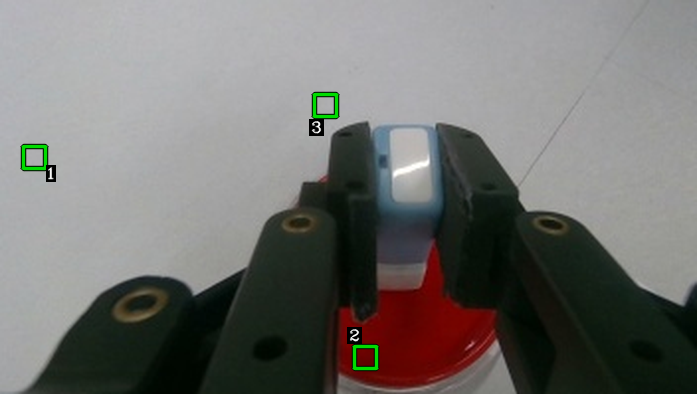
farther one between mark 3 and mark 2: mark 3
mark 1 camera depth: 0.172 metres
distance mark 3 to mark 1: 0.115 metres
